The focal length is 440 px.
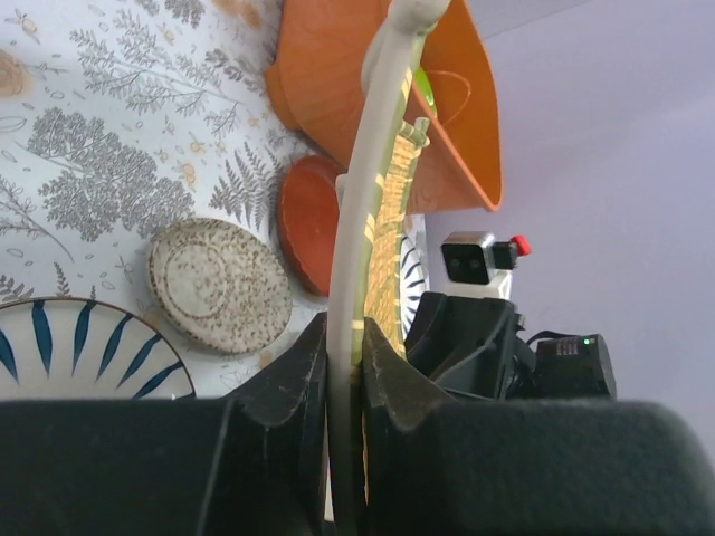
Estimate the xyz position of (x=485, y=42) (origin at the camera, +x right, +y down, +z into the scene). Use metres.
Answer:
(0.268, -0.449, 0.851)

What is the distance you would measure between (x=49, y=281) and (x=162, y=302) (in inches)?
2.84

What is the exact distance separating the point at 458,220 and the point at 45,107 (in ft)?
2.302

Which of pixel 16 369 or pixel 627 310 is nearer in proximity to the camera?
pixel 16 369

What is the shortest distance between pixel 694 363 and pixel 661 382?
0.052 m

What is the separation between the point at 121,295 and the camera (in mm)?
314

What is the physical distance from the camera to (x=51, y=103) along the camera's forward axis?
0.944 feet

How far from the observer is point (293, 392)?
8.3 centimetres

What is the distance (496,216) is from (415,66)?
763 mm

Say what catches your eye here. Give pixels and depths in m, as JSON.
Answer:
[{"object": "speckled beige plate", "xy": [220, 285], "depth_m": 0.389}]

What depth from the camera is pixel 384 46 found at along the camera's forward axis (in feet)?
0.321

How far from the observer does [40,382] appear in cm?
25.9

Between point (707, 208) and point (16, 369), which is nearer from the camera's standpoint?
point (16, 369)

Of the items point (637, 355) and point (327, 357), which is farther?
point (637, 355)

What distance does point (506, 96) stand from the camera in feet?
2.693

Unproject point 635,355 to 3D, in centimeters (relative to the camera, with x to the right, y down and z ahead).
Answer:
(45.3, 13.2, 68.6)

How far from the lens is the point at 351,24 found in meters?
0.402

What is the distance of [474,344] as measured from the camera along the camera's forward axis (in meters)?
0.325
